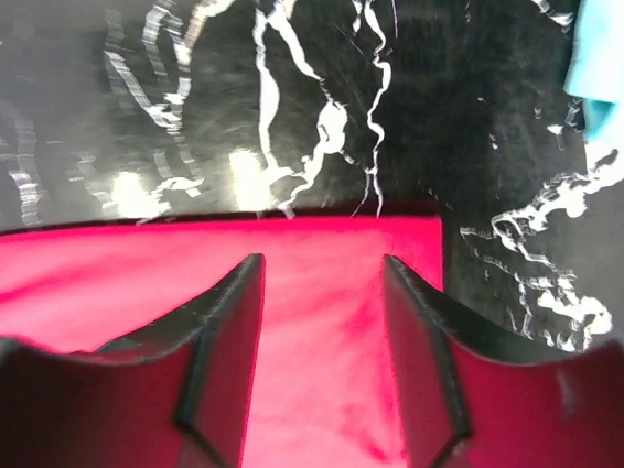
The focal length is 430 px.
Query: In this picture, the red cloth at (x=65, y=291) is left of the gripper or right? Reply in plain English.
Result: I'd say left.
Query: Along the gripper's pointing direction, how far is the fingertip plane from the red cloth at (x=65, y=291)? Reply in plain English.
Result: That'd be 0.029 m.
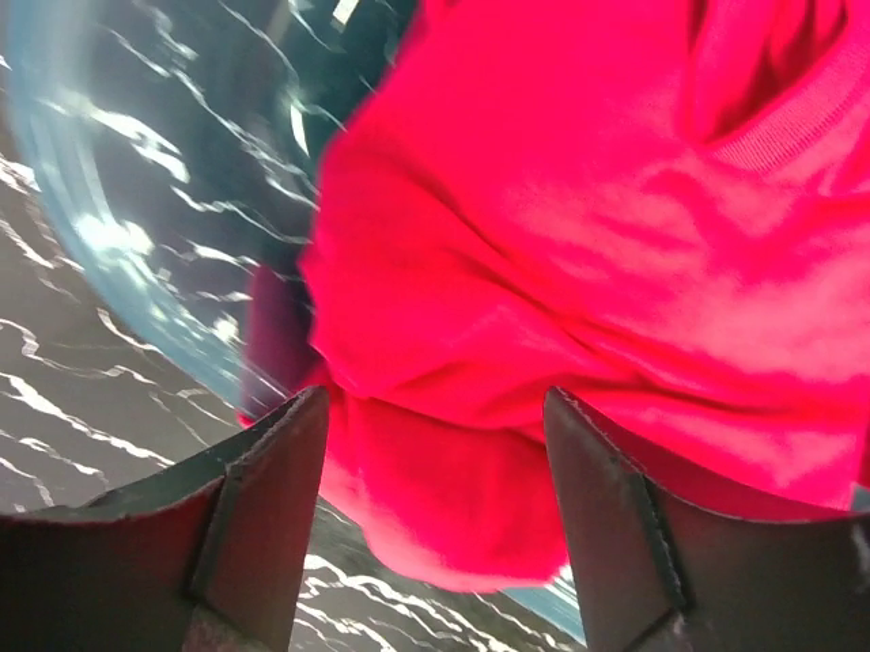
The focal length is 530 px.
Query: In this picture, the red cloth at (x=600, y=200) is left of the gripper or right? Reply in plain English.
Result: I'd say right.
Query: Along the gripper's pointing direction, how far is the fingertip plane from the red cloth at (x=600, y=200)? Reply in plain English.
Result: That'd be 0.069 m.
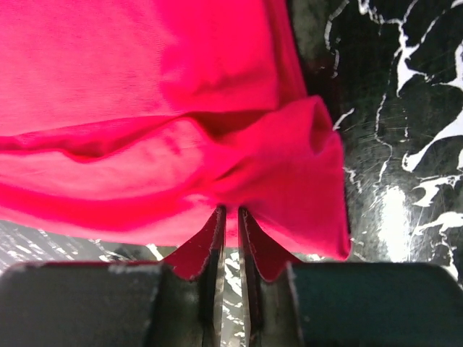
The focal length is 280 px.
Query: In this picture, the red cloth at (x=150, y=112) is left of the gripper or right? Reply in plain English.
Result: I'd say left.
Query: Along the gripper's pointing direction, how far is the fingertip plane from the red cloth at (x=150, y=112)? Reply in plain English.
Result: That'd be 0.024 m.
